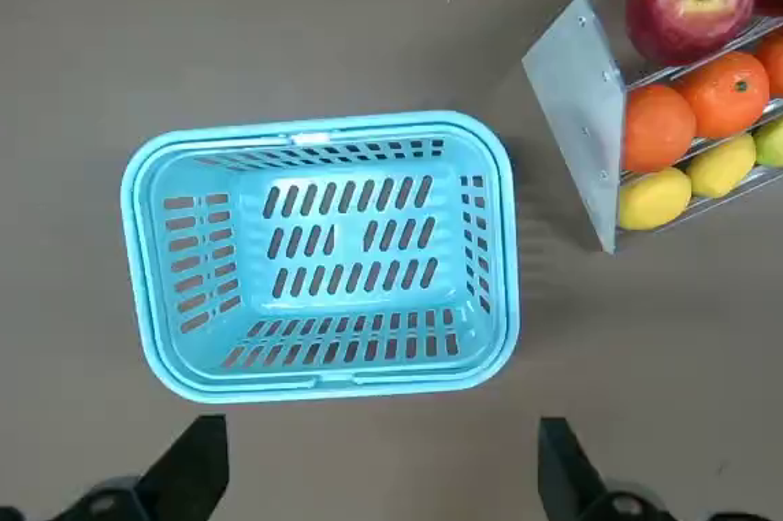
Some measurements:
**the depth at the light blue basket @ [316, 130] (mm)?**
425 mm

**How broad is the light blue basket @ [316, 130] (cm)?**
32.2 cm

